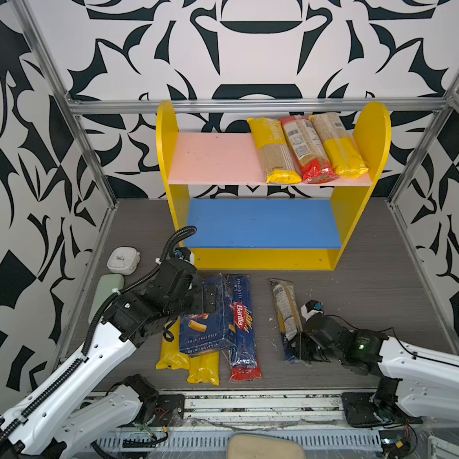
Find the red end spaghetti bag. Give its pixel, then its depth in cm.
(308, 150), 72.9 cm
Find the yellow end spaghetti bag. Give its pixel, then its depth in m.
(346, 157), 0.719 m
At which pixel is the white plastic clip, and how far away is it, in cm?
(443, 455), 67.7 cm
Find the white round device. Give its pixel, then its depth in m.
(122, 260), 1.001 m
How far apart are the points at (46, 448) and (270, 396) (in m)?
0.522
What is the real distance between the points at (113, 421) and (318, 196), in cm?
102.3
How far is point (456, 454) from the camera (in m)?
0.683
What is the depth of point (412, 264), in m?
1.075
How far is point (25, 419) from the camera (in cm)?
39.3
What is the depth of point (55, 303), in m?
0.911
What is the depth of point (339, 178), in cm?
69.2
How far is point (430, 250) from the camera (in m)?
1.045
